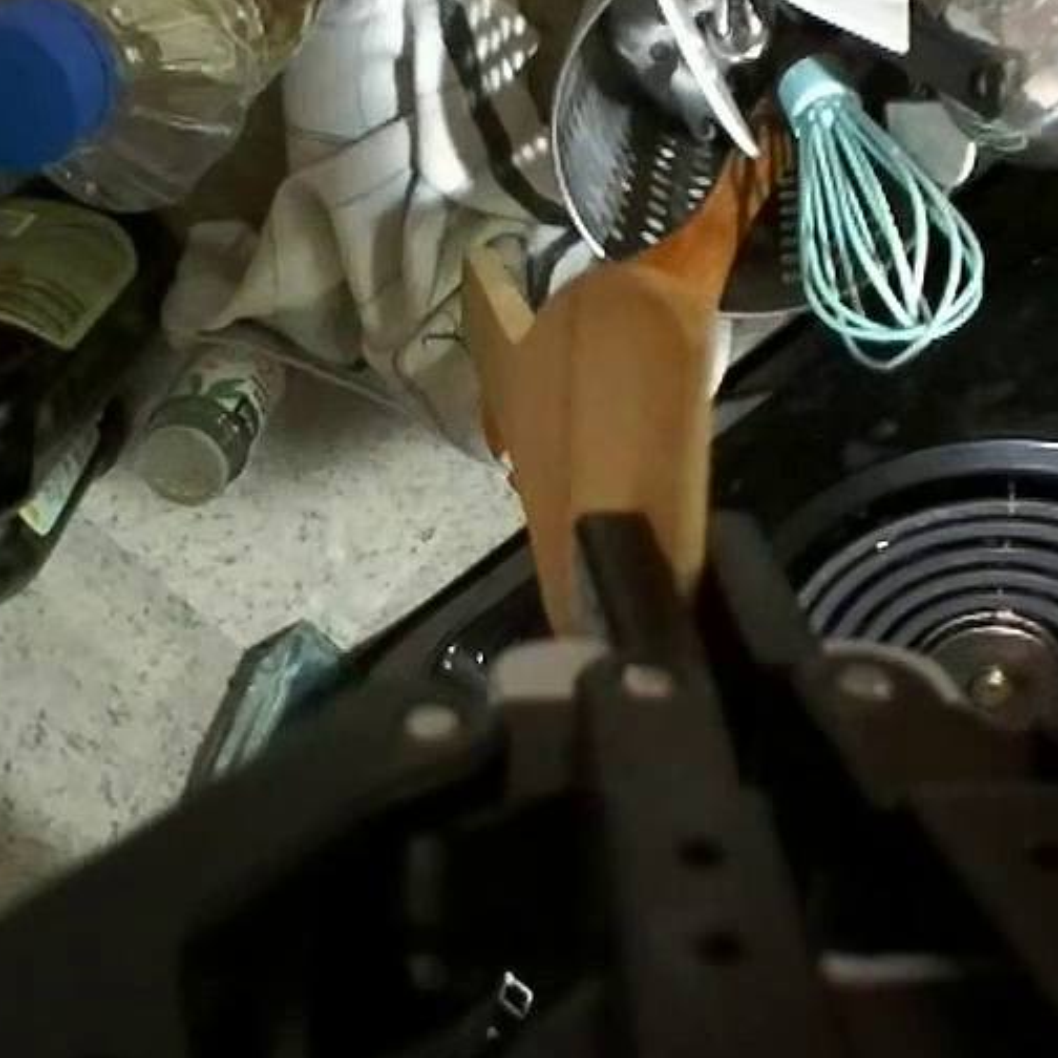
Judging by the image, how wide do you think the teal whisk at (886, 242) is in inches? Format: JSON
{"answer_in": 1.7}

